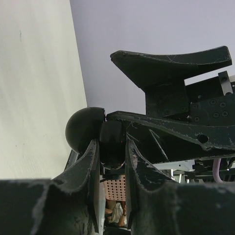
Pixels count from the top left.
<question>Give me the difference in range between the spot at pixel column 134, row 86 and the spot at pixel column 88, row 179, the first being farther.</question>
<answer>~71.1 cm.</answer>
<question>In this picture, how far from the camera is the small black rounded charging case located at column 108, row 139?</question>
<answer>~12.8 cm.</answer>
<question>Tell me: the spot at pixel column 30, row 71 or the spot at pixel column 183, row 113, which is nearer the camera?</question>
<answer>The spot at pixel column 183, row 113.</answer>
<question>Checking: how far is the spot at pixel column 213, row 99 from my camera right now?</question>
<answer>~19.3 cm.</answer>
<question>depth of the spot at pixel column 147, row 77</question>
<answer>~21.2 cm.</answer>
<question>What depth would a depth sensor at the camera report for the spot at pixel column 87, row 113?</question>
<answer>~14.2 cm.</answer>
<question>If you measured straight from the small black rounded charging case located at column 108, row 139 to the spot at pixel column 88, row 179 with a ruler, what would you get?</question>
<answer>~5.4 cm.</answer>
